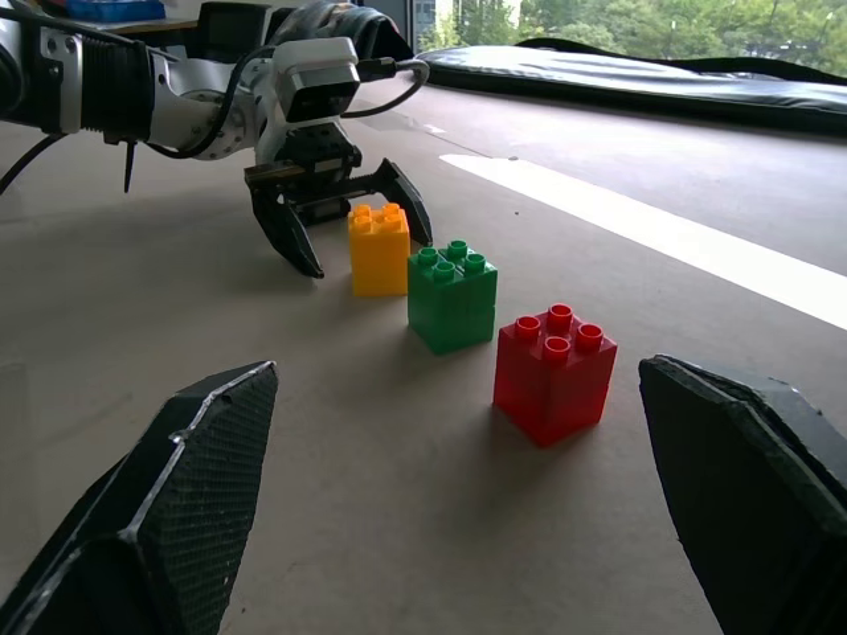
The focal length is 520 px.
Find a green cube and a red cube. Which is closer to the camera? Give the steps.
Green cube: pixel (451, 278), depth ≈ 22.7 cm
Red cube: pixel (553, 357), depth ≈ 17.5 cm
Compare the depths: 17.5 < 22.7
Closer: red cube
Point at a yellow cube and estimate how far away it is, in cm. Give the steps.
Pixel: (380, 250)
Endpoints: (378, 210), (381, 296)
Apparent size = √((381 - 378)² + (296 - 210)²) = 86 px
Actual size ≈ 4.6 cm
Depth = focal length × actual size / apparent size = 520 × 4.6 / 86 = 27.8 cm
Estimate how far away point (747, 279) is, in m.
0.28
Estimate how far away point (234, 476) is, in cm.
7.9
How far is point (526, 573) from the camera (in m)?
0.15
